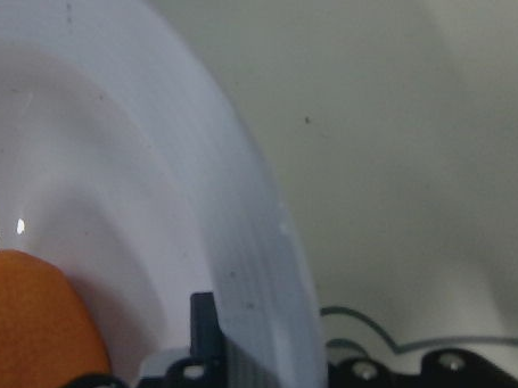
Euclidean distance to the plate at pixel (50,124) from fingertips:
3.5 in.
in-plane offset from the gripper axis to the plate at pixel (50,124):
2.3 in to the left, then 2.3 in up.
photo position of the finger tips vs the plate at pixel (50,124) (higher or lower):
Lower.
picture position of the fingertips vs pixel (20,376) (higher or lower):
Higher.
